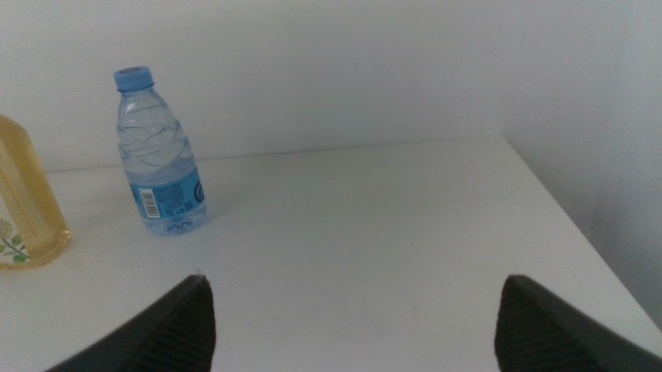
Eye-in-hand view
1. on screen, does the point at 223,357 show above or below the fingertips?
below
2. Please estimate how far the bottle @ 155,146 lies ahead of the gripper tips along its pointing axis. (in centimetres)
32.3
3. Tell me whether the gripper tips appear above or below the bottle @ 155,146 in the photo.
below
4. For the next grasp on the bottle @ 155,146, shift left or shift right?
left
